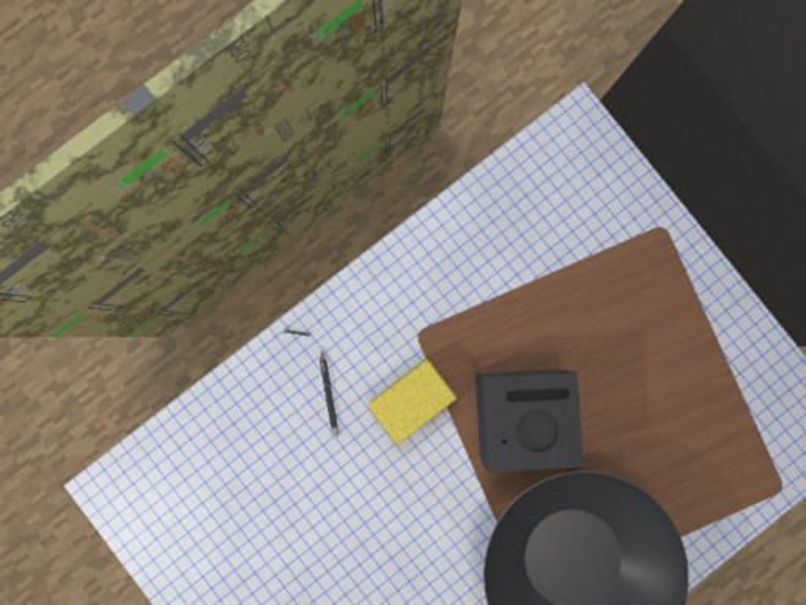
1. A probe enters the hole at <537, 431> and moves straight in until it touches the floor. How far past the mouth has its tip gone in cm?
1.0 cm
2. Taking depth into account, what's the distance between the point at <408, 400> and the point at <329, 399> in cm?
10.0 cm
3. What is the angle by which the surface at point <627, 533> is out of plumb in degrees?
49°
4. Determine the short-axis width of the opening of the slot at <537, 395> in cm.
1.3 cm
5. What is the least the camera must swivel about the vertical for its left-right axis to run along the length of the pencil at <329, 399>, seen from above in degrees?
80°
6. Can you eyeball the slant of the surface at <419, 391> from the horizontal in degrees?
0°
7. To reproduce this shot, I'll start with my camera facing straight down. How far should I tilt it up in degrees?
3°
